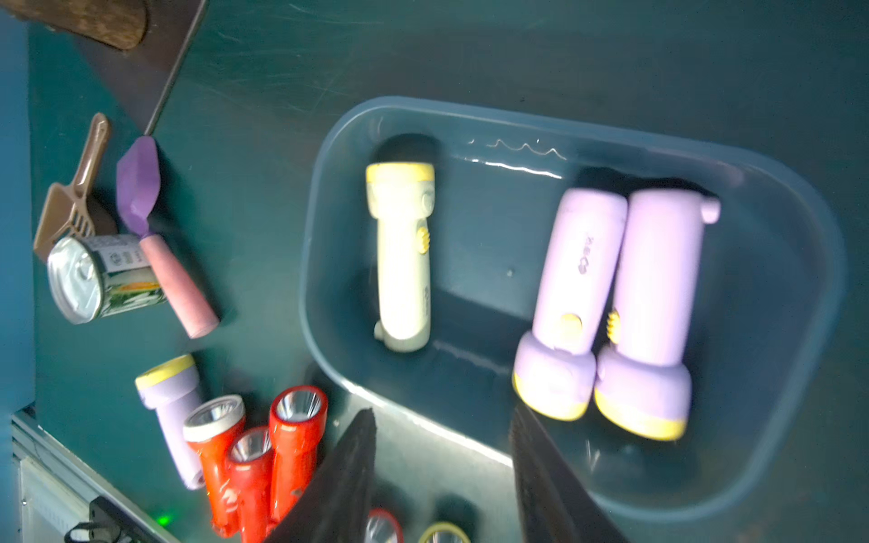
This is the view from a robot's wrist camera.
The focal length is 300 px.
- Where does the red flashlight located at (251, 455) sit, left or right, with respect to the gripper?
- Left.
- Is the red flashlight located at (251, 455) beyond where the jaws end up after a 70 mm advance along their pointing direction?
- Yes.
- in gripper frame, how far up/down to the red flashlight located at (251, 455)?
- Down: 182 mm.
